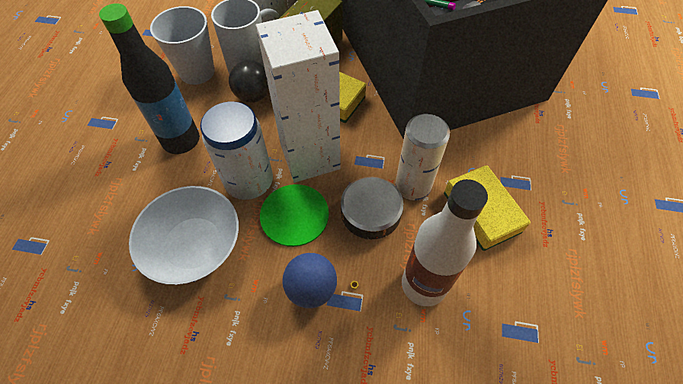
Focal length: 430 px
Query: Give me the range from the camera to the ball @ 309,280.
[A] 13.6 inches [B] 19.5 inches
Result: B
Query: Pixel 243,88 — depth?
[A] 4.3 inches [B] 14.4 inches [C] 7.9 inches [D] 26.4 inches
Result: D
Query: The can @ 421,155 closer than 37 inches to the lens?
[A] Yes [B] No
Result: A
Query: In this image, is the cup @ 187,52 over 60 inches away from the camera?
[A] Yes [B] No
Result: B
